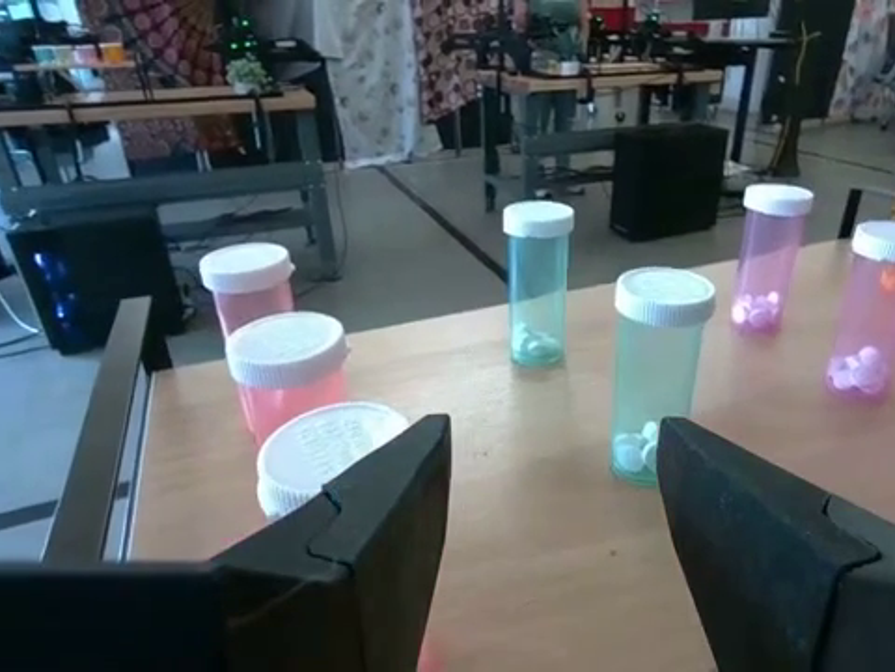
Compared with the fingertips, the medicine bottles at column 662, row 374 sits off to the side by 3 centimeters right.
